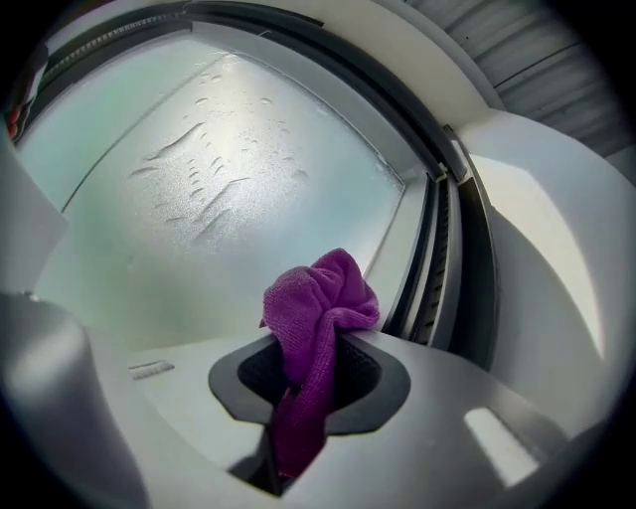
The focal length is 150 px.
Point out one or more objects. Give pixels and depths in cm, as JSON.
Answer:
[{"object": "cloth", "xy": [318, 308], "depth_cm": 8.9}]

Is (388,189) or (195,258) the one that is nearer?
(195,258)

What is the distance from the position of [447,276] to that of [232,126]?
0.268 meters

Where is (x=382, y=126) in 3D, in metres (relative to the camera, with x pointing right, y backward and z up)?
(0.107, -0.191, 0.202)

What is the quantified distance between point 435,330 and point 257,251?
15.4cm

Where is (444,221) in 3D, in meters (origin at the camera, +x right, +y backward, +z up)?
(0.148, -0.141, 0.035)

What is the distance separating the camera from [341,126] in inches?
8.36

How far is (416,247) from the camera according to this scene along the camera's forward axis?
0.138 metres

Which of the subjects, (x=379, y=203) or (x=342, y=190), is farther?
(x=379, y=203)

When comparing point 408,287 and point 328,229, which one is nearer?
point 408,287

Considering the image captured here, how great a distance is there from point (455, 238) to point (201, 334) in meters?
0.262

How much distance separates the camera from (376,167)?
22.8 cm

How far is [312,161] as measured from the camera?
169 mm

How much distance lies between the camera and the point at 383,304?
0.124 m

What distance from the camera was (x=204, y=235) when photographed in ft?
0.354

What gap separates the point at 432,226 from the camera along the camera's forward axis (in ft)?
0.477

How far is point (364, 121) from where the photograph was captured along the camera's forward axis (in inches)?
7.99

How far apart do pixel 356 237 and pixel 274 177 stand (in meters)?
0.114
